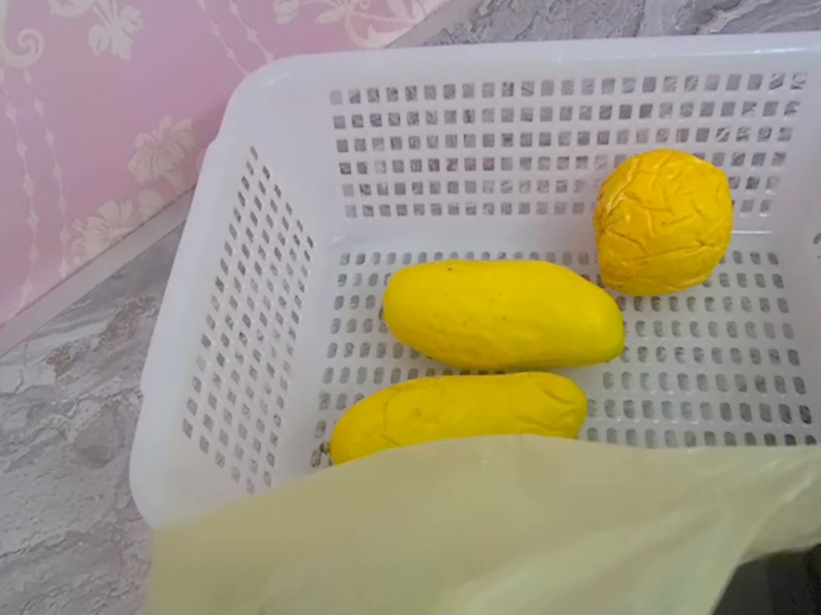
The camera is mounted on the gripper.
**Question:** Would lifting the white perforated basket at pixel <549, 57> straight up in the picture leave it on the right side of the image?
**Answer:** yes

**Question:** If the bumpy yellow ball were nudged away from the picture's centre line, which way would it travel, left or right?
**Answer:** right

